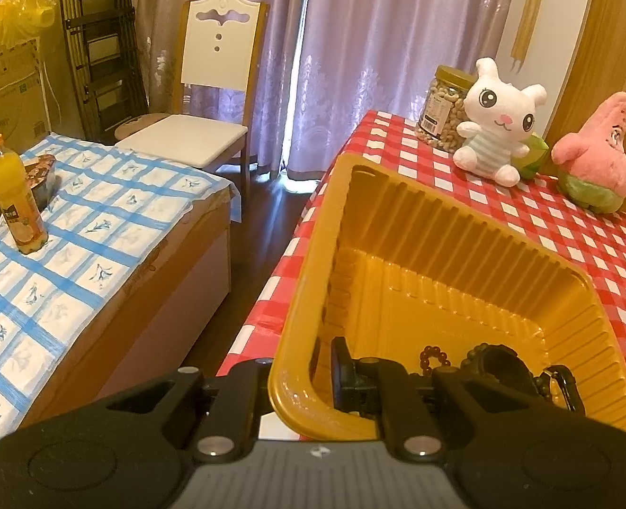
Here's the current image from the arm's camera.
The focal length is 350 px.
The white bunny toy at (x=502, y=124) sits 0.44 meters from the camera.
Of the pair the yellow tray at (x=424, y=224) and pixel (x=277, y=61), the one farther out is pixel (x=277, y=61).
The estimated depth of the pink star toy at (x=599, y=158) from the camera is 0.45 meters.
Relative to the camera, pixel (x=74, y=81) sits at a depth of 1.26 meters.
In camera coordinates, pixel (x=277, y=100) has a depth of 1.51 meters.
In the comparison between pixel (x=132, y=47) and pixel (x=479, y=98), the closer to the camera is pixel (x=479, y=98).
